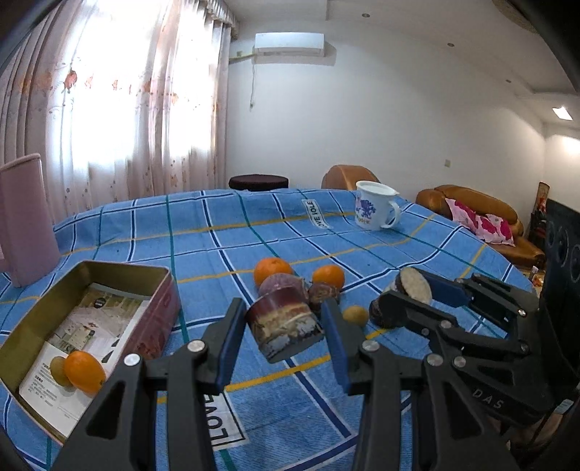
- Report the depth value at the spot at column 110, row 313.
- about 18.5 cm
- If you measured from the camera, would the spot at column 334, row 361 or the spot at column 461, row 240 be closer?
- the spot at column 334, row 361
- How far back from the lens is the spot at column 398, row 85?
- about 185.7 cm
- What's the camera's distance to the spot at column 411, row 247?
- about 40.0 cm
